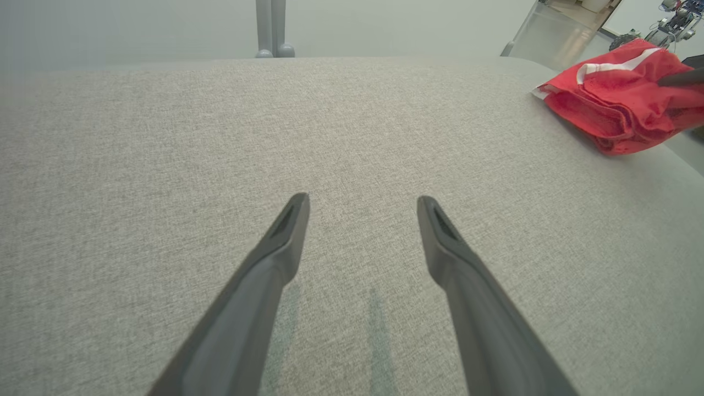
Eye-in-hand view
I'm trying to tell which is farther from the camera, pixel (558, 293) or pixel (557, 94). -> pixel (557, 94)
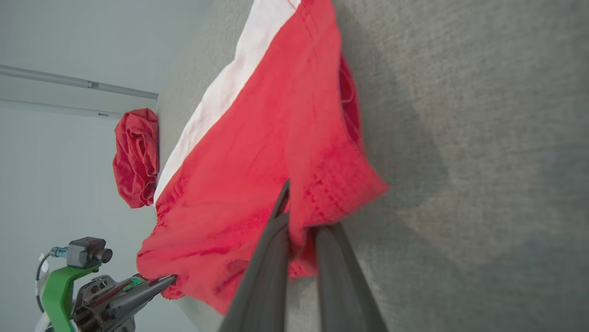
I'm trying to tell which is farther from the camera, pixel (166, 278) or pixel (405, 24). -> pixel (166, 278)
